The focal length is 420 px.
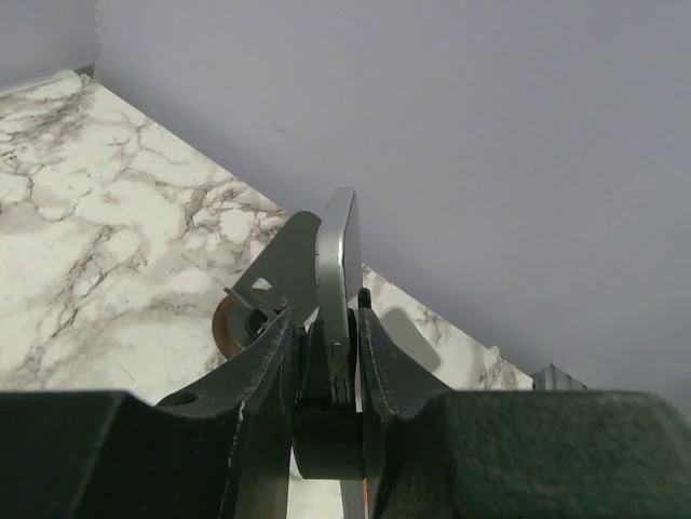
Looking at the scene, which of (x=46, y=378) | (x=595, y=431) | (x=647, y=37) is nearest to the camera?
(x=595, y=431)

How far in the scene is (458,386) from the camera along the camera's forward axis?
50.2 centimetres

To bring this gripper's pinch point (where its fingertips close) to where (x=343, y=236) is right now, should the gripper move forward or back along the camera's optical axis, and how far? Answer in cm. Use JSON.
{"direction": "back", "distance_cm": 2.7}

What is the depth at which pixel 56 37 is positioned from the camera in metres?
0.48

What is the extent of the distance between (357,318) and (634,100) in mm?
396

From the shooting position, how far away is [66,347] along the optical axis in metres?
0.33

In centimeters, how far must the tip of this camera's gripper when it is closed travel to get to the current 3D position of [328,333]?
2.5

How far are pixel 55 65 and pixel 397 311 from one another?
507 mm

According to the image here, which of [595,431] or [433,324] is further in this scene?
[433,324]

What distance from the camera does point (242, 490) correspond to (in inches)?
2.66

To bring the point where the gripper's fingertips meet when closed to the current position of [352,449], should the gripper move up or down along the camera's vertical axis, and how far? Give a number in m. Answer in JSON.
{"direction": "down", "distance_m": 0.035}

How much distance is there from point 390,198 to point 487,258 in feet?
0.47

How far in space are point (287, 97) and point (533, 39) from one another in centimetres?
26.7

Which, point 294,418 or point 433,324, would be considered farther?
point 433,324

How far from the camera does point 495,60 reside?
0.40 metres

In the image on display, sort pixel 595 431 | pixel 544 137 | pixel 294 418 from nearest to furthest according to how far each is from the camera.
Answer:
pixel 595 431 < pixel 294 418 < pixel 544 137

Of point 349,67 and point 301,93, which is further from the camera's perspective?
point 301,93

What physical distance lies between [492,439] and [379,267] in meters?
0.56

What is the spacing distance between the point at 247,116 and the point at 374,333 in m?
0.48

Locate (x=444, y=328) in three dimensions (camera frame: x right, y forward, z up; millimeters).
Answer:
(125, 555, -83)

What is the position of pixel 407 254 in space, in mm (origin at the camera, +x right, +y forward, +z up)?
(78, 568, 14)

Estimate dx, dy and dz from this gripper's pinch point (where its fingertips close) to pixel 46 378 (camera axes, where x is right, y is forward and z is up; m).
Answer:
(-0.214, 0.157, -0.064)

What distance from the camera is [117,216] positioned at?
0.42 meters

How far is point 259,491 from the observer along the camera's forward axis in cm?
8.0

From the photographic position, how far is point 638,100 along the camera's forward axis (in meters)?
0.38

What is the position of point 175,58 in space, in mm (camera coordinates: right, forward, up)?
(-214, 516, 253)

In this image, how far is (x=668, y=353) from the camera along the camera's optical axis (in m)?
0.53
